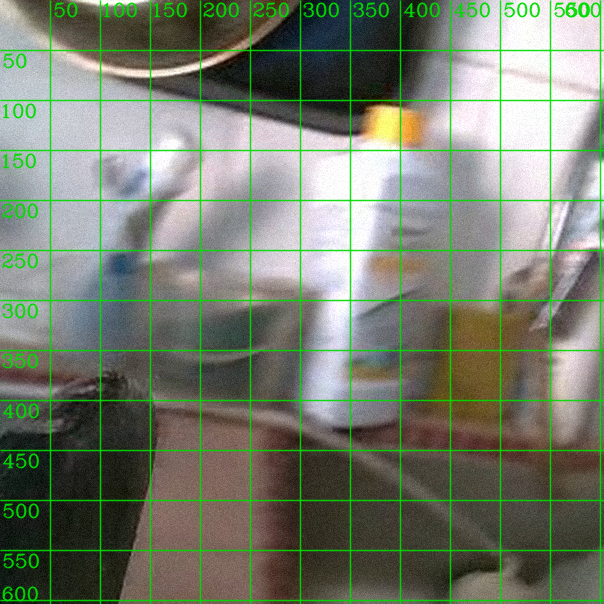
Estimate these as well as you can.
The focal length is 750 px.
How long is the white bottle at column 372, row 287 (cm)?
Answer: 22.9cm.
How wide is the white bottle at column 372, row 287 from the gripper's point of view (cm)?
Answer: 8.3cm.
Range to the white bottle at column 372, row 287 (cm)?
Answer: 51.5cm.
